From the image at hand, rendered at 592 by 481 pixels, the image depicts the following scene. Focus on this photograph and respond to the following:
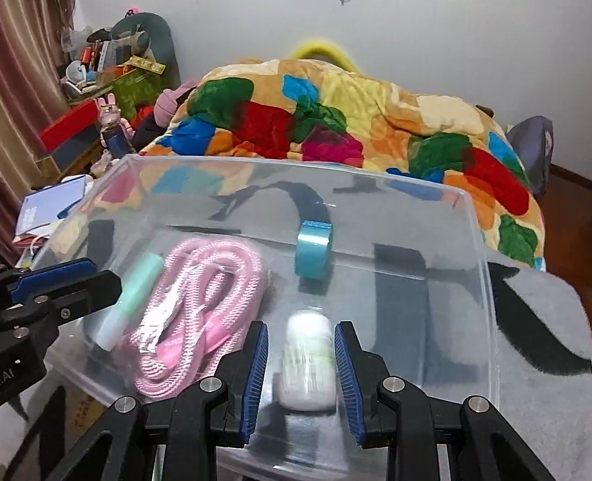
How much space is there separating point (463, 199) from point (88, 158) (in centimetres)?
125.9

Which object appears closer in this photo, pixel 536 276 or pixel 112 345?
pixel 112 345

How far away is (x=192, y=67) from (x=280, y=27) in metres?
0.598

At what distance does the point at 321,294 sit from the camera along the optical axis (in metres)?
0.189

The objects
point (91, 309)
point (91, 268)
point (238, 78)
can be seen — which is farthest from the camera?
point (238, 78)

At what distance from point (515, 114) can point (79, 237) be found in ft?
6.263

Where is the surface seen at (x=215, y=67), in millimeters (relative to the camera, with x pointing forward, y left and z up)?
(1428, 478, 1041)

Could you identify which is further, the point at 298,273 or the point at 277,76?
the point at 277,76

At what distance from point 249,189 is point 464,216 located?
0.444ft

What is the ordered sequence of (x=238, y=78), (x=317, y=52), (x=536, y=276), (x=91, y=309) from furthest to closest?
(x=317, y=52) → (x=238, y=78) → (x=536, y=276) → (x=91, y=309)

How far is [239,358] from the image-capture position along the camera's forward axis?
0.090 m

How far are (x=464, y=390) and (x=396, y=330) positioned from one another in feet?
0.199

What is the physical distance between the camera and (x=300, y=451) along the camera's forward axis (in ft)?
0.396

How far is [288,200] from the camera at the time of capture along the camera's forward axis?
0.185 metres

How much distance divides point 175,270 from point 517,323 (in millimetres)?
250

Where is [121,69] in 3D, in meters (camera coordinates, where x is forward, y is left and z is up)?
(1.143, 0.958, 0.967)

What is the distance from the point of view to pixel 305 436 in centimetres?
12.7

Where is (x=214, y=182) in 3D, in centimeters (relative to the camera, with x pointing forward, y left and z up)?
(19.0, 5.6, 4.1)

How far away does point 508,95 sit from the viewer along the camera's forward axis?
3.647 ft

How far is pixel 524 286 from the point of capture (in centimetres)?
17.9

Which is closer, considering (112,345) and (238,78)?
(112,345)

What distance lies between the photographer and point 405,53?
1.169 m

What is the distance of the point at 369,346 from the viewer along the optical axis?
0.161 meters
